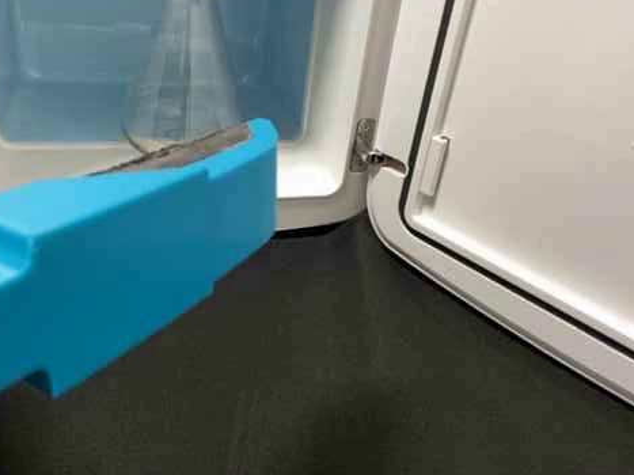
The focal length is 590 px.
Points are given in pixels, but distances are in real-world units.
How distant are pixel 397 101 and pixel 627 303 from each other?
0.496ft

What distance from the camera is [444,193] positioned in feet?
1.075

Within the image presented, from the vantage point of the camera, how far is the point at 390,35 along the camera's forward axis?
1.067 feet

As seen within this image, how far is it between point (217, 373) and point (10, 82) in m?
0.306

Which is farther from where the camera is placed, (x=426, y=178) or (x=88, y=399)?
(x=426, y=178)

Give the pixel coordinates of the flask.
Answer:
(183, 68)

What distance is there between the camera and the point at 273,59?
0.501 meters

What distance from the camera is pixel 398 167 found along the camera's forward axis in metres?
0.341

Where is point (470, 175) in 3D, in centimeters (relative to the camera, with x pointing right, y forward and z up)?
(8.0, 31.2, 3.2)

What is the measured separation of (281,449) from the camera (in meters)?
0.241

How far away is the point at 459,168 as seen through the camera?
0.316m

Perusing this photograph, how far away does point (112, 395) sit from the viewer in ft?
0.831

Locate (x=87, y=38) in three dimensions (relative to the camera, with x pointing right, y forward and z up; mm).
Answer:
(-190, 475, 165)

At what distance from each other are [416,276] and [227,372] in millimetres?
132

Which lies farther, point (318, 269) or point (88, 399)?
point (318, 269)

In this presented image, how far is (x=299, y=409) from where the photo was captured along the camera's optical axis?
0.851 feet

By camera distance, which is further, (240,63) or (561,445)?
(240,63)

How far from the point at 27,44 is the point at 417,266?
355 mm
